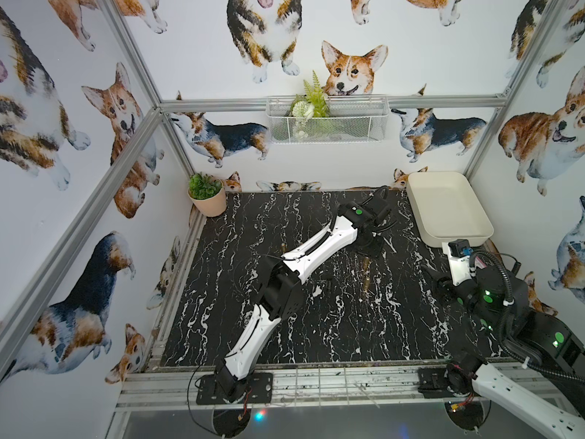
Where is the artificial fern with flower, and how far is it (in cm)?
(311, 104), 83.2 cm
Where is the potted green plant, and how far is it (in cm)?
(207, 191), 105.5 cm
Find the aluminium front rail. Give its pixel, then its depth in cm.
(389, 388), 75.7 cm
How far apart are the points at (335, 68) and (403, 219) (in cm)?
62.6
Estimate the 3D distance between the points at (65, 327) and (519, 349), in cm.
88.0
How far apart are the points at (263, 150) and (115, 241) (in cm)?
59.0
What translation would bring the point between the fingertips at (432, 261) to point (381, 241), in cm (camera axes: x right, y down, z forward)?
-9.6, -3.6, 12.2
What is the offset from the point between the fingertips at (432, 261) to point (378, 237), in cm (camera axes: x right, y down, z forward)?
-10.4, -4.9, 13.0
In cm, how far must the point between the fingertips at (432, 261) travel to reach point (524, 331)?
23.6
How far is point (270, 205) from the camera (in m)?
1.199
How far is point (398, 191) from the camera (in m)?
1.249
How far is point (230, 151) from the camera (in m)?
1.108
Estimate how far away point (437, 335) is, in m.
0.844
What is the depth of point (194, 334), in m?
0.852
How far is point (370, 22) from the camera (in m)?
0.785
